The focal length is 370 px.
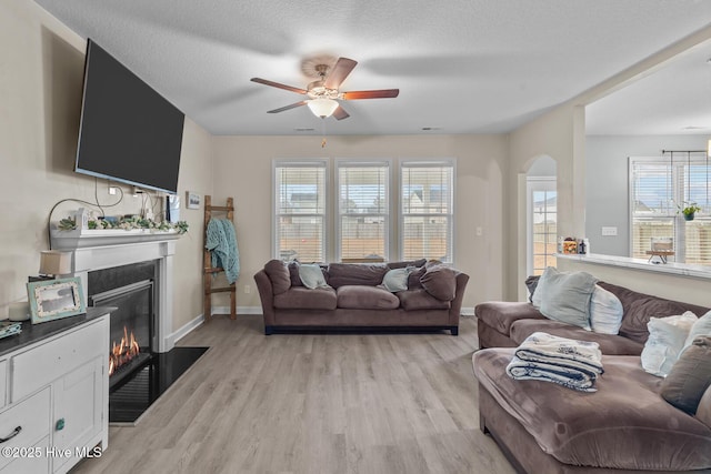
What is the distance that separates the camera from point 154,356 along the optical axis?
3746mm

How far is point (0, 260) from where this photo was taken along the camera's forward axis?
2059 millimetres

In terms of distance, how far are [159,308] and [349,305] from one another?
6.87 ft

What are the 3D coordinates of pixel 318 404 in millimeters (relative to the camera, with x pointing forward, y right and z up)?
(2770, -278, -1251)

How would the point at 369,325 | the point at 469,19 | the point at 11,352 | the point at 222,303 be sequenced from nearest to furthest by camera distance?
the point at 11,352, the point at 469,19, the point at 369,325, the point at 222,303

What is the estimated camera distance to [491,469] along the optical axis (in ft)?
6.62

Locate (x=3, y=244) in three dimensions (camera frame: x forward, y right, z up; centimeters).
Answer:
(208, -197, -4)

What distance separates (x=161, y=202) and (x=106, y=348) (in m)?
2.19

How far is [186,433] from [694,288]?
11.9 ft

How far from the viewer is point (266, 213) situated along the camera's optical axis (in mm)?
5664

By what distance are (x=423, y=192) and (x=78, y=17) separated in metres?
4.38

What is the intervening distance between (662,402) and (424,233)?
4087mm

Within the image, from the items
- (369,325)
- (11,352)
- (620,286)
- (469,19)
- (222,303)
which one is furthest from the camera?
(222,303)

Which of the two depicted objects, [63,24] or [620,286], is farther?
[620,286]

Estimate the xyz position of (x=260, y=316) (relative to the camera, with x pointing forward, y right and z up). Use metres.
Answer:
(5.51, -1.41, -1.19)

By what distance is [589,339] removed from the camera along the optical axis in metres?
2.77

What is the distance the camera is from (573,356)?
1.87m

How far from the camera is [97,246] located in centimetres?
273

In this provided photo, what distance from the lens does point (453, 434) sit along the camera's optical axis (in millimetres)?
2355

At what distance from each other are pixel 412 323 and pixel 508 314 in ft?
4.44

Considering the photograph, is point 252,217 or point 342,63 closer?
point 342,63

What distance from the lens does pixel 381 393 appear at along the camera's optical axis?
2959 mm

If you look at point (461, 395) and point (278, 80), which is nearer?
point (461, 395)
